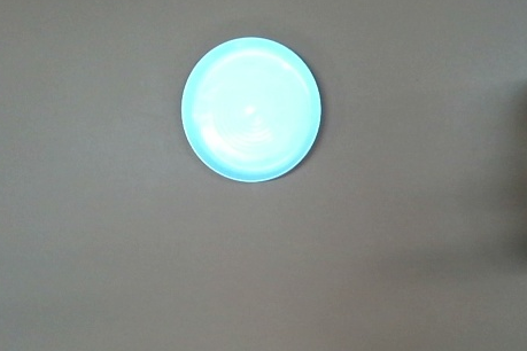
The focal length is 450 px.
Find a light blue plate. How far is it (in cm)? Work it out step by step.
Pixel: (249, 94)
Edge pixels: (251, 38), (251, 181)
Size in pixels = 181 − 38 = 143 px
Actual size ≈ 18.5 cm
Distance = focal length × actual size ÷ size in pixels = 450 × 18.5 ÷ 143 = 58.2 cm
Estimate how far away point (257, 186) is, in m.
0.61
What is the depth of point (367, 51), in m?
0.58
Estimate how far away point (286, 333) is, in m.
0.65
